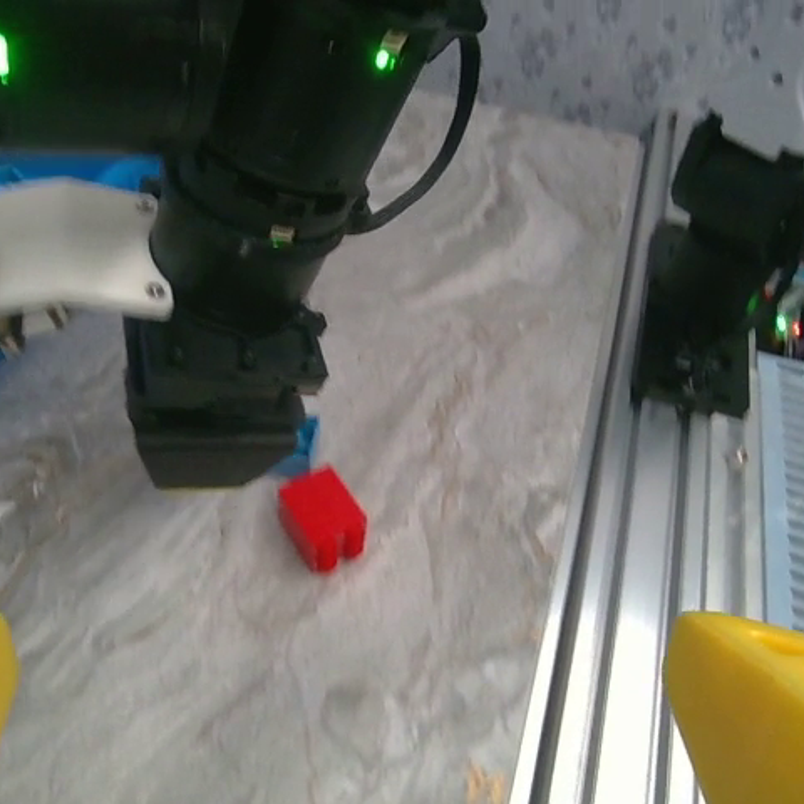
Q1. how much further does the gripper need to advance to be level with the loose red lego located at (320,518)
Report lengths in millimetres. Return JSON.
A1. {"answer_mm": 201}

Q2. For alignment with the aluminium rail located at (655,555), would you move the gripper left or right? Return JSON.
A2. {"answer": "right"}

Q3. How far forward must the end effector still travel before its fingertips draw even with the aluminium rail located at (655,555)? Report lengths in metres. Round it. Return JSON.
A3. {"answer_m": 0.22}

